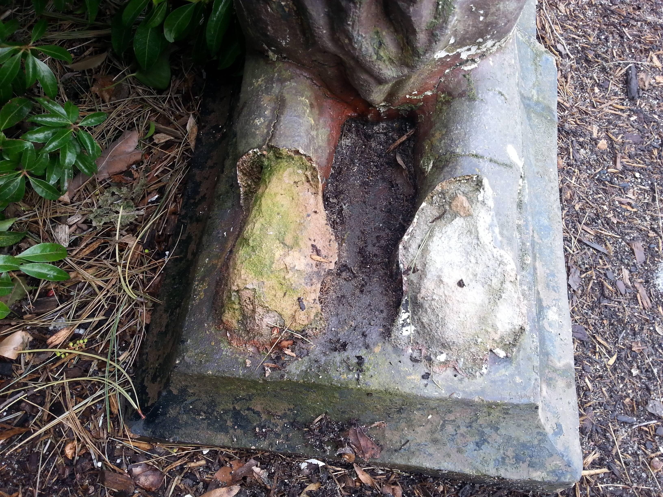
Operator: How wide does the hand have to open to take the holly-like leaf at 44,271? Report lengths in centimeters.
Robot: 2
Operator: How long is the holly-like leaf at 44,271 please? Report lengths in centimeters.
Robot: 6
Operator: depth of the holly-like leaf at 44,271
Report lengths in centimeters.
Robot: 87
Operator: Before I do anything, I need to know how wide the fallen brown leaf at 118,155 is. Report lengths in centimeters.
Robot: 4
